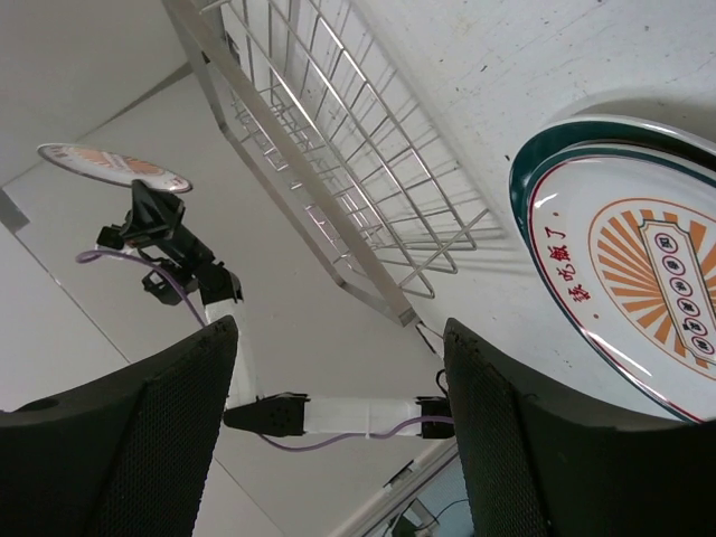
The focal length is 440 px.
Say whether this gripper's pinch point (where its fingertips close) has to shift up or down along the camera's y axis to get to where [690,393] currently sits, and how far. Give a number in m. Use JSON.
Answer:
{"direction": "down", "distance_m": 0.051}

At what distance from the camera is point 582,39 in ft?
0.606

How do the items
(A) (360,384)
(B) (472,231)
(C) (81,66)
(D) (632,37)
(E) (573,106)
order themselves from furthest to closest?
(A) (360,384) → (C) (81,66) → (B) (472,231) → (E) (573,106) → (D) (632,37)

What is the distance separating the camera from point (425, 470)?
3.534 ft

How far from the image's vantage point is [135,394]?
8.1cm

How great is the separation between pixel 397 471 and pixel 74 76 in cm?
104.2

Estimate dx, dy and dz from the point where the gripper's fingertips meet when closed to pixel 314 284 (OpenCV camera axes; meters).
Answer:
(-0.093, 0.005, 0.857)

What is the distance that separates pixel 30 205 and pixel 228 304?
0.470 metres

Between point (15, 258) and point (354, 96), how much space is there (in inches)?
31.02

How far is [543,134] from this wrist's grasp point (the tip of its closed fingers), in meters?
0.145

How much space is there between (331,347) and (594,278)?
2.643ft

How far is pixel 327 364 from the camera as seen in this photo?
1033 millimetres

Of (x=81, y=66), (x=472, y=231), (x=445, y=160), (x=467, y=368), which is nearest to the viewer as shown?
(x=467, y=368)

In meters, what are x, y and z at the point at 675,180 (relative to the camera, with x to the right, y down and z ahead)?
(0.126, -0.038, 0.172)

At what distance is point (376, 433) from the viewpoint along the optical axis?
738mm

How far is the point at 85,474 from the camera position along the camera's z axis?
0.213ft

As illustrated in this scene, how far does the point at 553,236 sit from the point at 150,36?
28.74 inches

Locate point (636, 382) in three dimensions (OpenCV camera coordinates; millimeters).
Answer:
(177, 68, 277)

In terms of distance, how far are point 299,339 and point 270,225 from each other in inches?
10.54

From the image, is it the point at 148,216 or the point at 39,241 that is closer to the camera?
the point at 148,216

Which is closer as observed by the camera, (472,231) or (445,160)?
(445,160)

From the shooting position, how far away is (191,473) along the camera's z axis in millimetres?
106

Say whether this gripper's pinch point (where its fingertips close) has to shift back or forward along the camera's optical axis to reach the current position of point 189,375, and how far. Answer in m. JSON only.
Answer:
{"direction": "back", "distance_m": 0.045}

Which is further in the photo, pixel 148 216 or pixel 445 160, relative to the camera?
pixel 148 216

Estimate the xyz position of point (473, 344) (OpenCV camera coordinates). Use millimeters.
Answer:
(30, 18, 114)

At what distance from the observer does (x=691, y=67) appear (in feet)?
0.511

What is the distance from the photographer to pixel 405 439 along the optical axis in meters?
1.079
